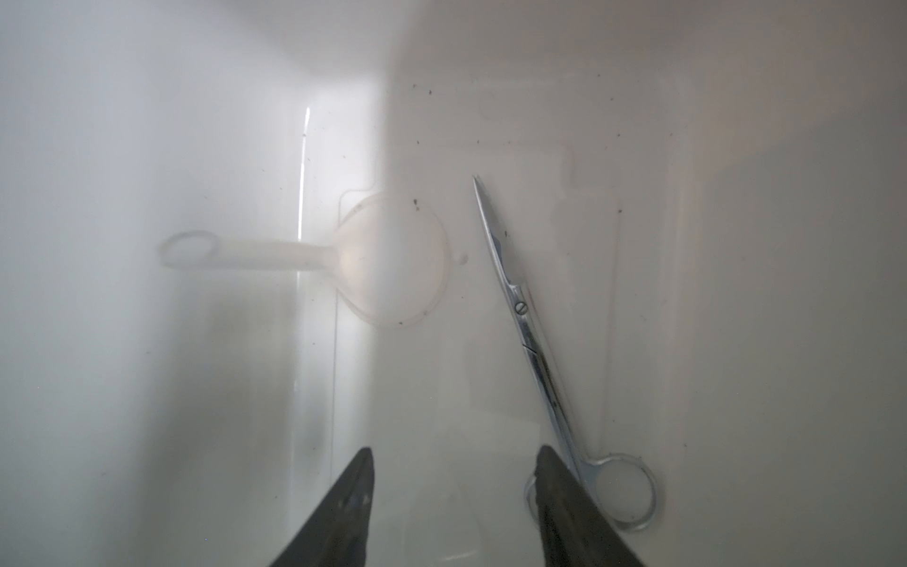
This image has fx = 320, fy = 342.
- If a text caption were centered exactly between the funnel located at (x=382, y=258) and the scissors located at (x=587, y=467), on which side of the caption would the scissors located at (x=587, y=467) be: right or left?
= right
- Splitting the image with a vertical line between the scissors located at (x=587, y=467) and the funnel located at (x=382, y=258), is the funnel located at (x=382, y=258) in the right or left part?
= left
